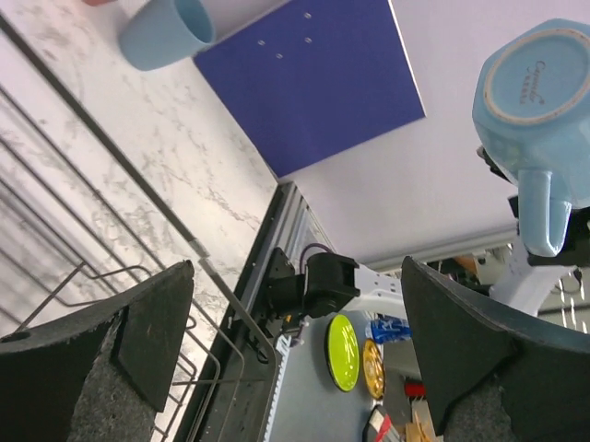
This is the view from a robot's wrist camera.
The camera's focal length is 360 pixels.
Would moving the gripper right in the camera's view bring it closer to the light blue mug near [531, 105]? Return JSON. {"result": "yes"}
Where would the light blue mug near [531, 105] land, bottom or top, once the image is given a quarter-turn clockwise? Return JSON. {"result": "bottom"}
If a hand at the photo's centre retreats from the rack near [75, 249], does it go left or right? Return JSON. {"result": "right"}
